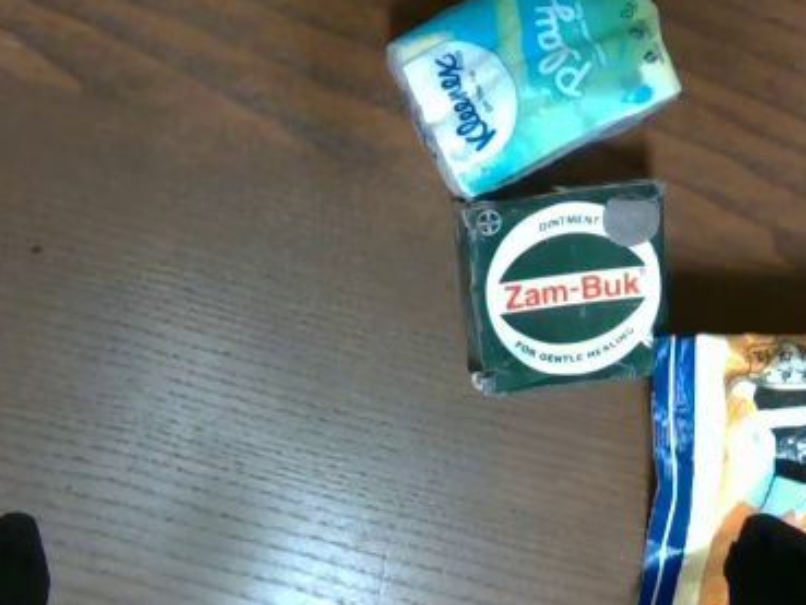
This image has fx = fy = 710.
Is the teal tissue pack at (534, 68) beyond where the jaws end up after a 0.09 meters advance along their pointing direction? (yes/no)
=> Yes
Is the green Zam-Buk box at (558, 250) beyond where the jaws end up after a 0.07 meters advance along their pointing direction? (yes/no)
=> Yes
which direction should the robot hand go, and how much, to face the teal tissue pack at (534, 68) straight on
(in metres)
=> Translate 0.044 meters to the right and 0.044 meters up.
